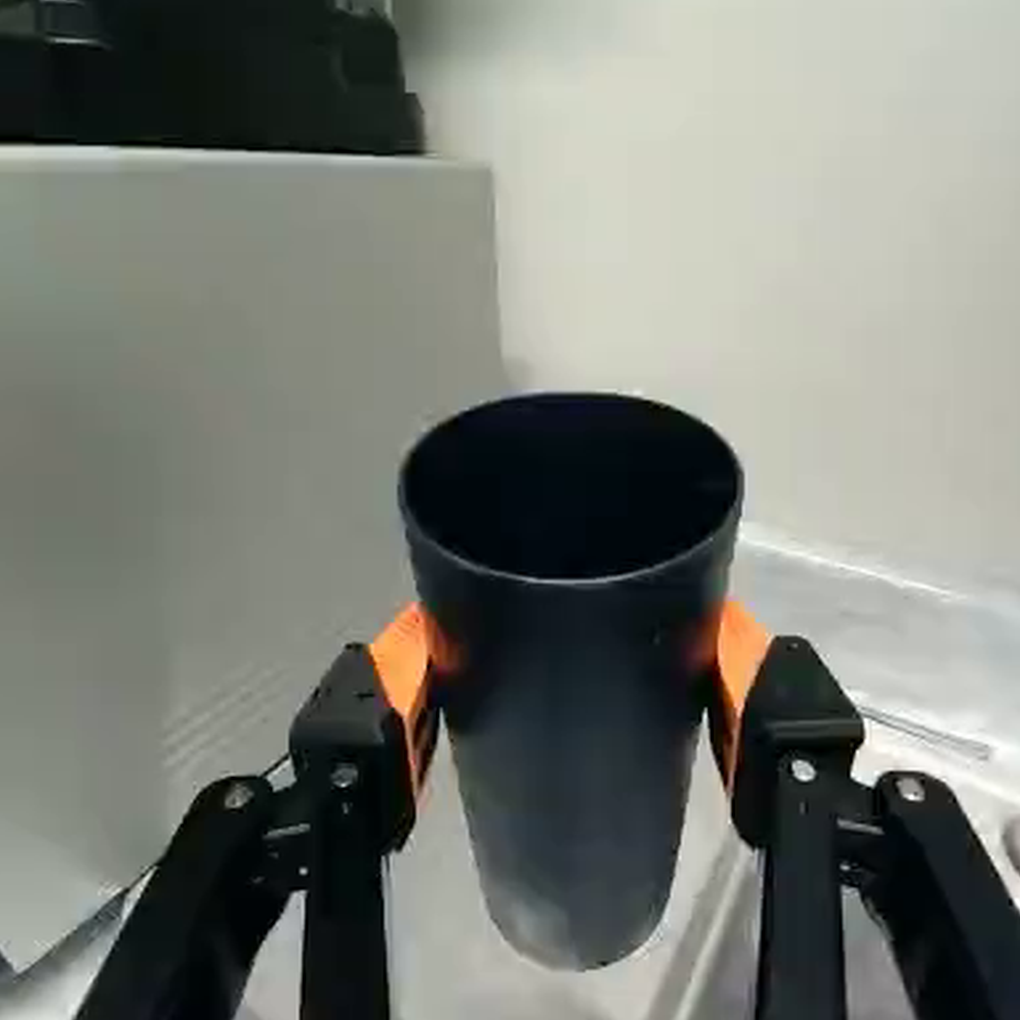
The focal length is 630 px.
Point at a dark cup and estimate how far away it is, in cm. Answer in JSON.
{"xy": [570, 520], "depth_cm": 18.9}
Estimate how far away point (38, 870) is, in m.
0.24
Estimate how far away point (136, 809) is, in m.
0.27
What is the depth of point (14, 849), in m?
0.23
